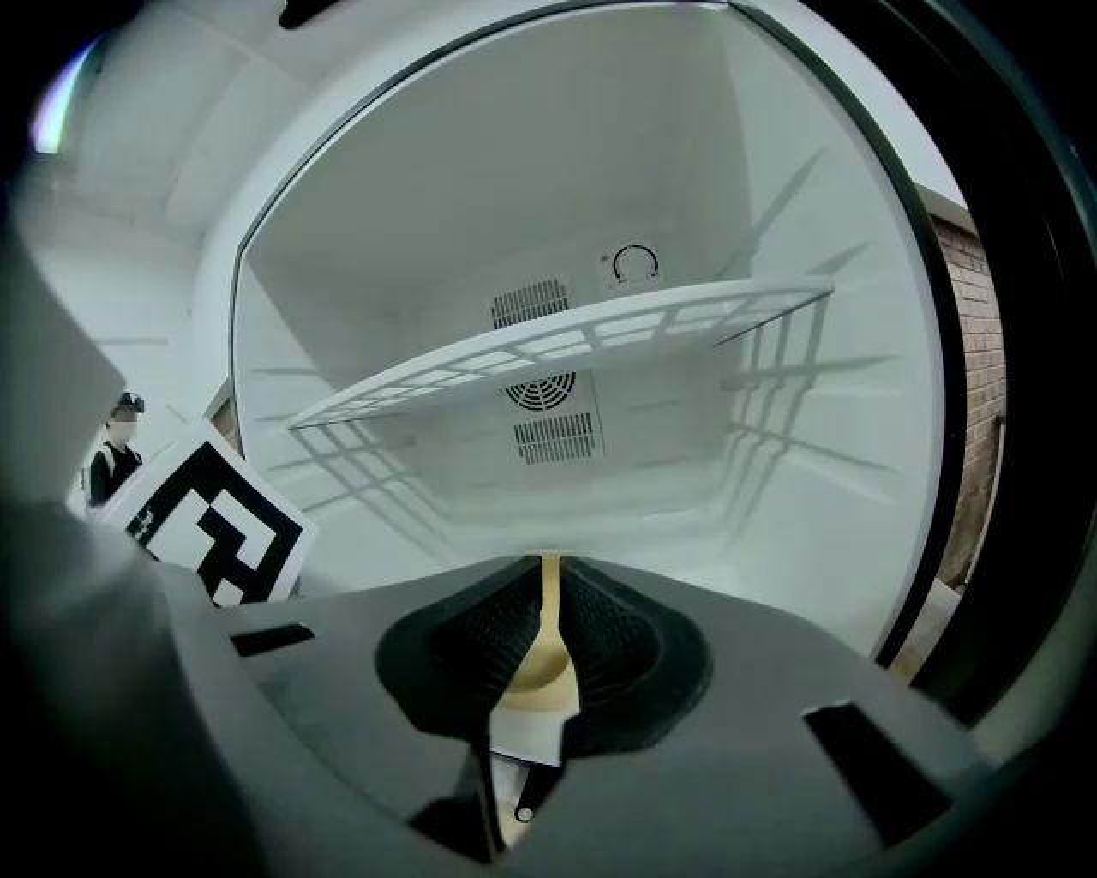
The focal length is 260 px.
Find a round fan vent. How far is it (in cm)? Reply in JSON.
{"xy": [542, 395], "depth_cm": 28.1}
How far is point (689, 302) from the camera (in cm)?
8.8
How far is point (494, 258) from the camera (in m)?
0.265
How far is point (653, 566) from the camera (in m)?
0.295
